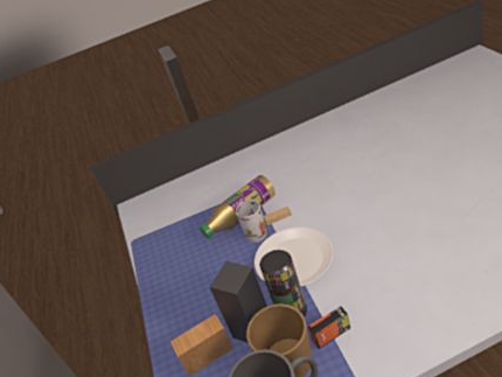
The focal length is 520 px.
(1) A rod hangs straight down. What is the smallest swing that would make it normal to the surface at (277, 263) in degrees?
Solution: 1°
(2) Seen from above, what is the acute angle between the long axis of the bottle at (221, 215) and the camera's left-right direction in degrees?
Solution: 40°
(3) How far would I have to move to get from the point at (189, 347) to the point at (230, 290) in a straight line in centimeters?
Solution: 12.2cm
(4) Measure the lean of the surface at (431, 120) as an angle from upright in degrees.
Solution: 90°
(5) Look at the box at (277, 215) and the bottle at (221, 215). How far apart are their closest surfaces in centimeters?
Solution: 2.6cm
